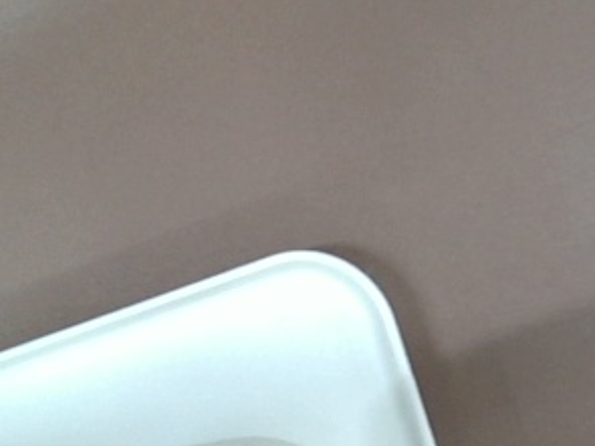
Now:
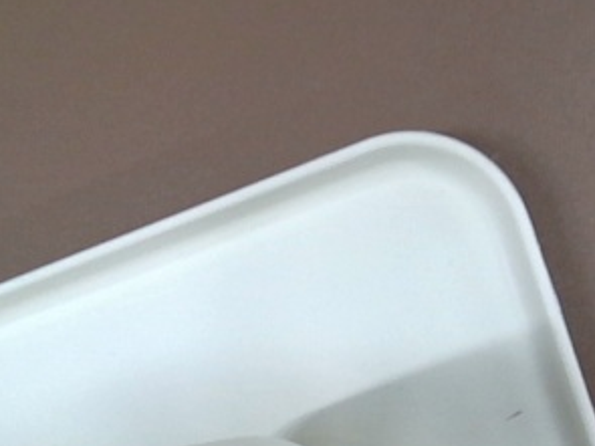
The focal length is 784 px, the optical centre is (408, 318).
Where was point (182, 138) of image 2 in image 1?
[129, 243]
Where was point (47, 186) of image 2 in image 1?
[20, 277]
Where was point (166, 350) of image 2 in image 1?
[117, 410]
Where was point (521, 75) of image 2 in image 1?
[392, 205]
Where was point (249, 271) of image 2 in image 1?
[182, 351]
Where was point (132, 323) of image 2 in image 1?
[90, 389]
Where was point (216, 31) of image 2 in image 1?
[156, 159]
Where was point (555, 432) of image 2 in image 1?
out of view
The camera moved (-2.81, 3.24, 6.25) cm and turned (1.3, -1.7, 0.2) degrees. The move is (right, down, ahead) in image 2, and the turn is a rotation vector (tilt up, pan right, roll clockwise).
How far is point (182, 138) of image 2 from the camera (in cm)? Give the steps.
Match in image 1: (129, 243)
Lens distortion: small
With the camera's turn undone = (129, 243) rotated by (-1.3, 1.7, -0.2) degrees = (155, 262)
Parallax in y = 262 - 138 = 124 px
Pixels from centre = 262 - 318 = -56 px
Depth = (focal length · move down - pixels from centre · move ahead) / parallax = (784 · 3.24 - (-56) · 6.25) / 124 = (2540.16 - (-350)) / 124 = 2890.16 / 124 = 23.3 cm
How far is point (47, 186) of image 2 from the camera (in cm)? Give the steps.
Match in image 1: (20, 277)
Lens distortion: small
With the camera's turn undone = (20, 277) rotated by (-1.3, 1.7, -0.2) degrees = (49, 297)
Parallax in y = 297 - 186 = 111 px
Pixels from centre = 297 - 318 = -21 px
Depth = (focal length · move down - pixels from centre · move ahead) / parallax = (784 · 3.24 - (-21) · 6.25) / 111 = (2540.16 - (-131.25)) / 111 = 2671.41 / 111 = 24.1 cm
